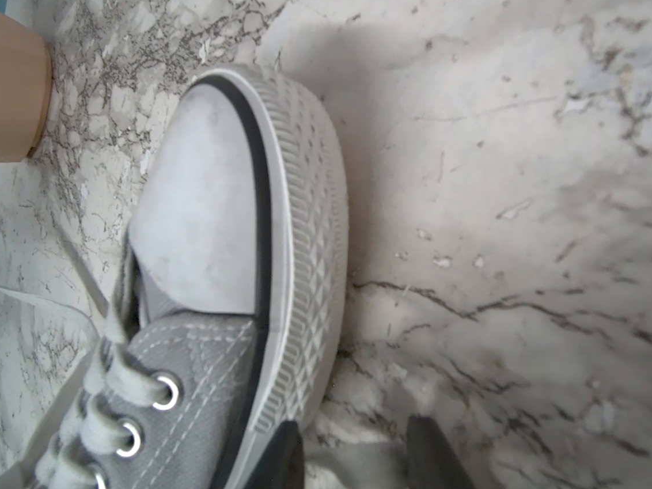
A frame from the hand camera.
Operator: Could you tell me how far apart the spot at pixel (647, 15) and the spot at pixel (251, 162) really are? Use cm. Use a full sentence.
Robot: The spot at pixel (647, 15) and the spot at pixel (251, 162) are 8.8cm apart.
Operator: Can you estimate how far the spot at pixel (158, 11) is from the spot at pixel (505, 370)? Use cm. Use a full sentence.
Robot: Between the spot at pixel (505, 370) and the spot at pixel (158, 11), the distance is 23.4cm.
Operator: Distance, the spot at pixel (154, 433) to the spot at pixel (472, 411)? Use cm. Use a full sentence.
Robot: The real-world distance between the spot at pixel (154, 433) and the spot at pixel (472, 411) is approximately 8.0cm.
